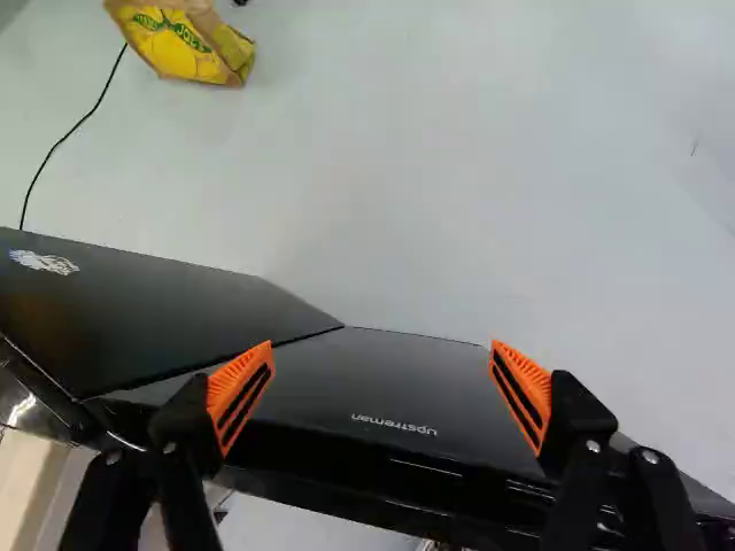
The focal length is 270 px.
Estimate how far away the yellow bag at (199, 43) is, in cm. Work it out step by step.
Physical size ≈ 48.9 cm
Edges: (129, 43), (253, 43)
Size in the image = 253 - 129 = 124 px
Depth = focal length · physical size / size in the image = 270 · 48.9 / 124 = 106.5 cm
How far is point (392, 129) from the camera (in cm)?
102.2
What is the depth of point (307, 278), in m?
1.028
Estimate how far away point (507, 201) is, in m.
0.946
